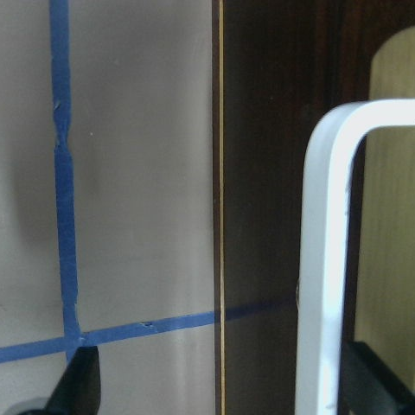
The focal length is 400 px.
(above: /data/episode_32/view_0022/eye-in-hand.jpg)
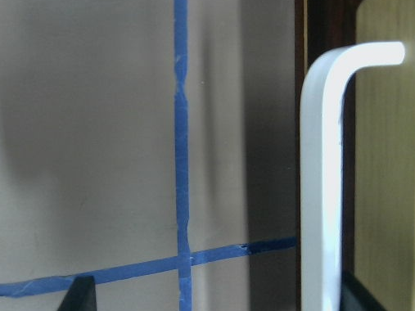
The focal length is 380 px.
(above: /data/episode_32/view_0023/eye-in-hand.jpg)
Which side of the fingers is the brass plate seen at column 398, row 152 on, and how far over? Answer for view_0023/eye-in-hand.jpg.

right: 3.1 inches

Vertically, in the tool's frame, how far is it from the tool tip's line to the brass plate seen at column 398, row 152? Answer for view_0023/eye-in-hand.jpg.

up: 2.1 inches

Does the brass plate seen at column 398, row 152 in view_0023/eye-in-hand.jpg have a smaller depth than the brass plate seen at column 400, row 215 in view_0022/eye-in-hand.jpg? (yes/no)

no

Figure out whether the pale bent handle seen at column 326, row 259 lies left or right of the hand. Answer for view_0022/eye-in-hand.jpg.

right

